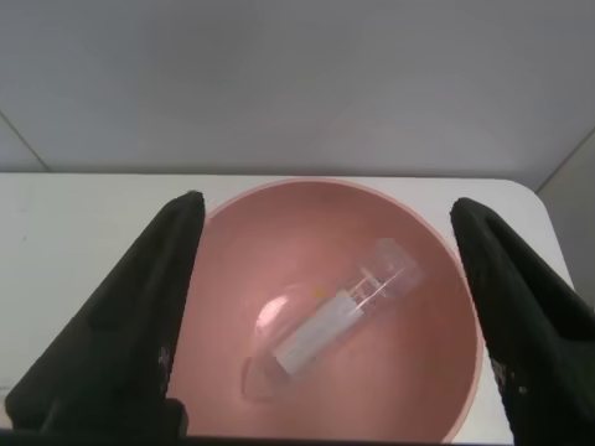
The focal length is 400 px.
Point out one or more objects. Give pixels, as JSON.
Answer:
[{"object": "emptied clear tube", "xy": [332, 319]}]

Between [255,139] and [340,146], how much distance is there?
0.195 ft

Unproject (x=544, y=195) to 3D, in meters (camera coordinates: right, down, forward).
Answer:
(0.208, -0.023, 0.339)

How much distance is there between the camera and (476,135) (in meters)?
0.276

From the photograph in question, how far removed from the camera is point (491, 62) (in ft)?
0.742

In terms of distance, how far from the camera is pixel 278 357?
20.5 centimetres

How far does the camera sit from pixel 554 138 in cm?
27.9

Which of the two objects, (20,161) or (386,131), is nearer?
(386,131)

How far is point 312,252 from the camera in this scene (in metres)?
0.247

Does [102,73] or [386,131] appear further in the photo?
[386,131]

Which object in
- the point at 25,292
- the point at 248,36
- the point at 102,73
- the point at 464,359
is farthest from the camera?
the point at 25,292

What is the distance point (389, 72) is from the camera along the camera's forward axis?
23.2 centimetres

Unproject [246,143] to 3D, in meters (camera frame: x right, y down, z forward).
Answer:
(-0.036, -0.056, 0.284)

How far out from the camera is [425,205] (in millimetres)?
300

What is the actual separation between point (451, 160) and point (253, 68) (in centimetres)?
16.1

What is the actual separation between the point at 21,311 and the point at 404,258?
24.1 centimetres

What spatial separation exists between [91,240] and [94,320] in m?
0.230

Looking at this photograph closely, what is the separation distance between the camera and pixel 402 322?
0.223m
